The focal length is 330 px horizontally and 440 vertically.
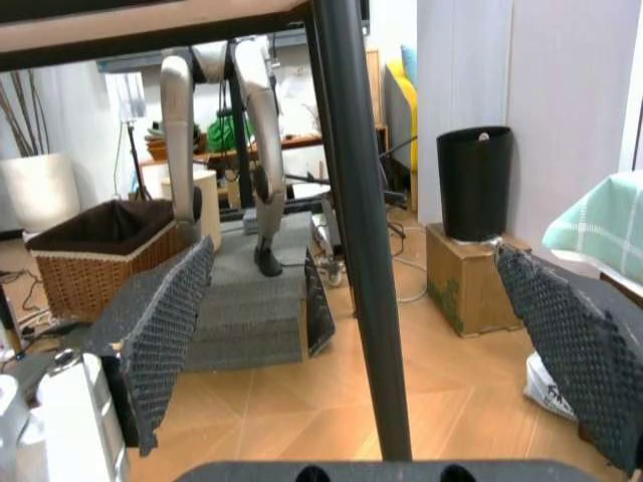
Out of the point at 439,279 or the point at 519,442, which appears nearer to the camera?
the point at 519,442

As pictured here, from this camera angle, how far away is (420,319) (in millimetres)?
1069

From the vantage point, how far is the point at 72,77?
2377mm

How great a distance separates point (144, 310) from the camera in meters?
0.075

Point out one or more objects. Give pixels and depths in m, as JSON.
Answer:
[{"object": "black leg", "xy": [363, 250], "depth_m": 0.346}]

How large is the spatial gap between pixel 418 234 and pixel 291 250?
2.384ft

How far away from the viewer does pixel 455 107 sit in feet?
4.309

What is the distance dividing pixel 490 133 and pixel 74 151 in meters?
2.867

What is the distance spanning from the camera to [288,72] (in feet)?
7.916

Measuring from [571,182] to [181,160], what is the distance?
3.487 feet

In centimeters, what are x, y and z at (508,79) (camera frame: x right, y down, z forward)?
(57.2, -36.1, 97.3)

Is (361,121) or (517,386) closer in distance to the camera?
(361,121)

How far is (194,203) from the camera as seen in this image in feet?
3.573

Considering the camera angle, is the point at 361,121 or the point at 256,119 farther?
the point at 256,119

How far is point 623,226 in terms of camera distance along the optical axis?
1.740 ft

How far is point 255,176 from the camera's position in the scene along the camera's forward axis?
1.053 meters

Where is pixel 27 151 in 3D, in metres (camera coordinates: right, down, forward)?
(-2.061, -0.462, 2.254)

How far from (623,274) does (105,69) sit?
111.38 inches
